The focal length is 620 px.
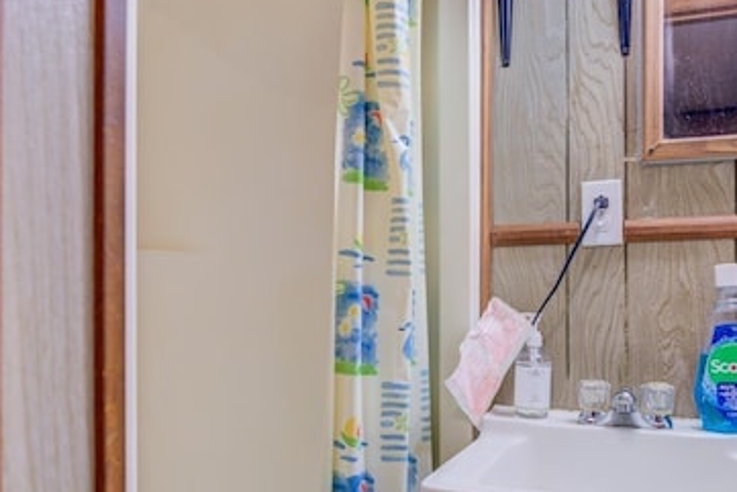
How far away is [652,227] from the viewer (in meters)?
1.01

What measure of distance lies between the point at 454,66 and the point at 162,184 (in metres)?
0.71

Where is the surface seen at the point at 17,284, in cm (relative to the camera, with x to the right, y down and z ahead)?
(-17, 2, 32)

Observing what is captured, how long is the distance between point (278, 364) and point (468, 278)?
17.8 inches

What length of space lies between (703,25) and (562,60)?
0.80 feet

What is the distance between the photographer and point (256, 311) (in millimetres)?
1330

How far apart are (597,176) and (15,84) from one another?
3.11 ft

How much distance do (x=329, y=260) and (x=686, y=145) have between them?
2.30ft

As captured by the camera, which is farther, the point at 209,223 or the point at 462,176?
the point at 209,223

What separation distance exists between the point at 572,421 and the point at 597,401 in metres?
0.05

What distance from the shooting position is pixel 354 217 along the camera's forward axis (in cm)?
102

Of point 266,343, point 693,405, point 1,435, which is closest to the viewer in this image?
point 1,435

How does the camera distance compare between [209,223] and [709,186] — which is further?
[209,223]

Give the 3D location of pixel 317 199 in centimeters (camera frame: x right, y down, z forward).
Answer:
(-10, -10, 128)

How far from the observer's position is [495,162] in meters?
1.16

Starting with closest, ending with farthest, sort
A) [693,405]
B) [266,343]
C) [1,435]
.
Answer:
1. [1,435]
2. [693,405]
3. [266,343]

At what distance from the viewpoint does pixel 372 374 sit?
3.35 ft

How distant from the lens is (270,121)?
133 cm

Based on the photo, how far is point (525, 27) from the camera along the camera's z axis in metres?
1.14

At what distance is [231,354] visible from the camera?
53.4 inches

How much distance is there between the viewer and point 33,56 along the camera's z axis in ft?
1.09

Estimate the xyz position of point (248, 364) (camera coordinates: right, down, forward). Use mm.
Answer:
(-245, 248, 1340)
